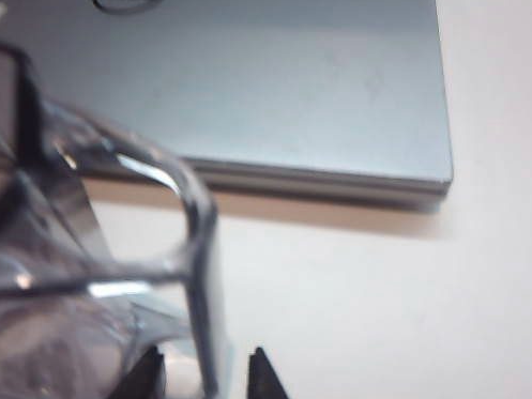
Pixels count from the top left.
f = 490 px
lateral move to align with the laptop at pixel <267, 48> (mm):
right by 12
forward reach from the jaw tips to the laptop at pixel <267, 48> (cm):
16.5
